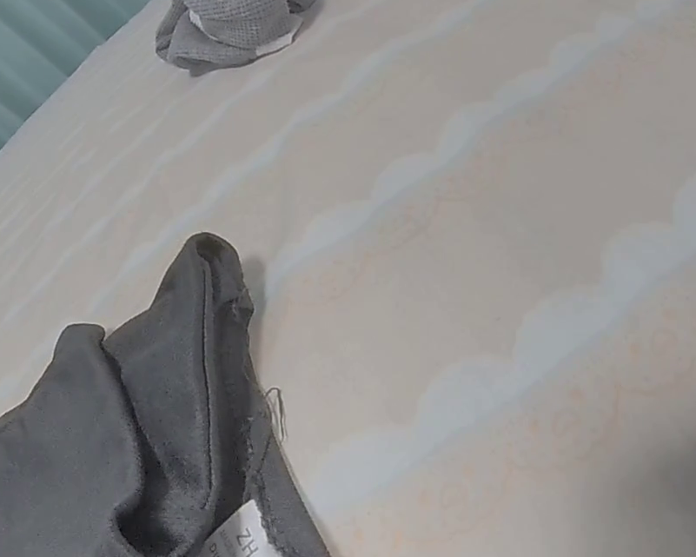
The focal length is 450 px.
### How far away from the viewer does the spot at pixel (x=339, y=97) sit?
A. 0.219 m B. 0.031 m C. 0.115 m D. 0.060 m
A. 0.219 m

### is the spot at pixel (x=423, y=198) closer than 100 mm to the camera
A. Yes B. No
B. No

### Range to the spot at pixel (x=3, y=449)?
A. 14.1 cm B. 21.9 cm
A. 14.1 cm

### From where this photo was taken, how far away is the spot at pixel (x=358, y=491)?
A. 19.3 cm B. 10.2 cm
B. 10.2 cm

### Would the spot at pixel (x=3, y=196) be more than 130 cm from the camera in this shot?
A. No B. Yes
A. No

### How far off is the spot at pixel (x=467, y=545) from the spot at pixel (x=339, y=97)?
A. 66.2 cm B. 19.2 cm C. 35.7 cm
B. 19.2 cm

